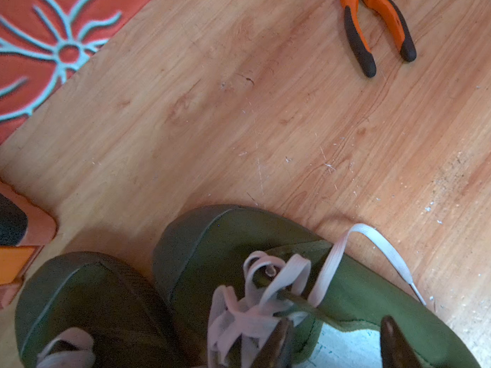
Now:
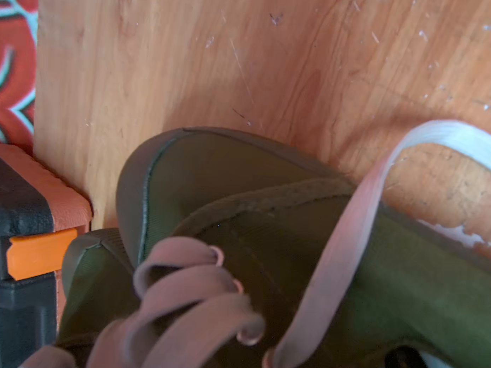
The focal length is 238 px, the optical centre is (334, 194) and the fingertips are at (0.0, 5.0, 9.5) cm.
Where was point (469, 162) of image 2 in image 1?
[370, 245]
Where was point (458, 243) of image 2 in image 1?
[374, 272]
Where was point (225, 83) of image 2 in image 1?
[246, 178]
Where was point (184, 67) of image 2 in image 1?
[217, 159]
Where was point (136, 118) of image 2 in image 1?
[157, 175]
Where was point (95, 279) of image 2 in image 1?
[90, 290]
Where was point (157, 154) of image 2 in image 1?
[218, 215]
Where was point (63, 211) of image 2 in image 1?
[36, 228]
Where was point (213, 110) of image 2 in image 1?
[231, 190]
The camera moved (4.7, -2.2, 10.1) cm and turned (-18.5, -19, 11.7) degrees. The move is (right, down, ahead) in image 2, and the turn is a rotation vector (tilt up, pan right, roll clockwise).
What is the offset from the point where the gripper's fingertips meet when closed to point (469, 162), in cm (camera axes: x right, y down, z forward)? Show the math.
Match in image 1: (370, 245)
Lens distortion: small, but non-square pixels can throw off triangulation
Depth by eye ≈ 9.2 cm
Right of the camera = (x − centre x) × depth / focal length = (469 − 334) × 9.2 / 238 = 5.2 cm
Down from the camera = (y − centre y) × depth / focal length = (162 − 194) × 9.2 / 238 = -1.2 cm
Offset = (right, down, depth) − fingertips = (5.2, -1.2, 9.2) − (0.0, 5.0, 9.5) = (5.2, -6.2, -0.3) cm
Would the fingertips close on that exact spot? no
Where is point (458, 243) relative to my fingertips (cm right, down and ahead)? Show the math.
Match in image 1: (374, 272)
Lens distortion: small, but non-square pixels can throw off triangulation
Depth by eye ≈ 9.4 cm
Right of the camera = (x − centre x) × depth / focal length = (458 − 334) × 9.4 / 238 = 4.9 cm
Down from the camera = (y − centre y) × depth / focal length = (243 − 194) × 9.4 / 238 = 1.9 cm
Offset = (right, down, depth) − fingertips = (4.9, 1.9, 9.4) − (0.0, 5.0, 9.5) = (4.9, -3.1, -0.1) cm
Would the fingertips close on that exact spot? no
